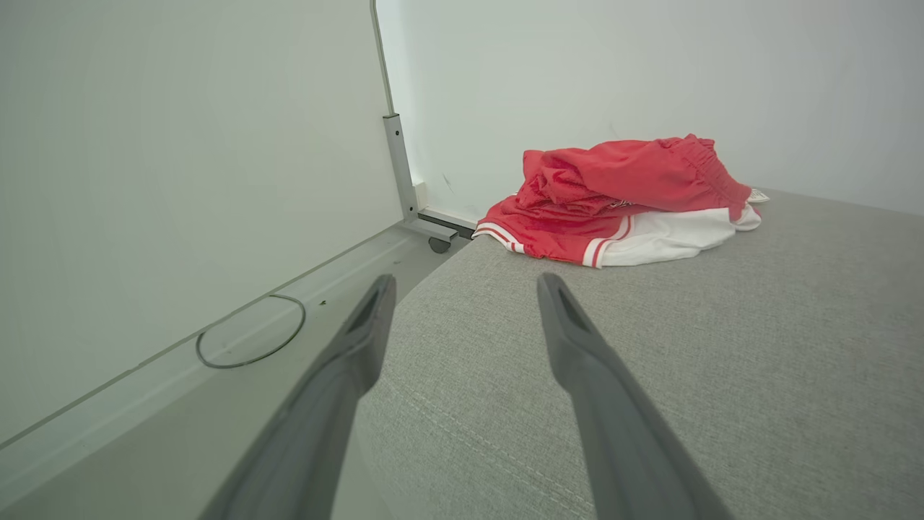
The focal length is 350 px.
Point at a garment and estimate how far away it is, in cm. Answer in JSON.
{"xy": [620, 198], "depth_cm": 31.4}
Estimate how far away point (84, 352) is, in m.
0.551
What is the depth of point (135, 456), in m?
0.589
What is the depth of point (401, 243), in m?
1.143
